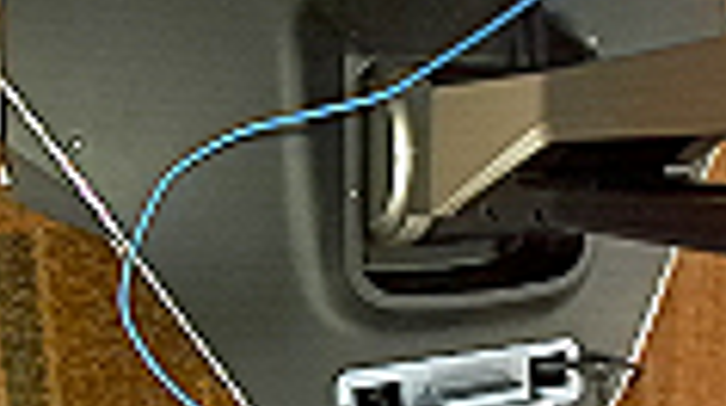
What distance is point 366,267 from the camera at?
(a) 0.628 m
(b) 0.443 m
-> (b)
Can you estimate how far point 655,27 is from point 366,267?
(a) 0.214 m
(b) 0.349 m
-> (b)
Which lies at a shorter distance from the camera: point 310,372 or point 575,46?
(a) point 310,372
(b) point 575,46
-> (a)
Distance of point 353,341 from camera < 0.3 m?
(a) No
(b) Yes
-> (a)
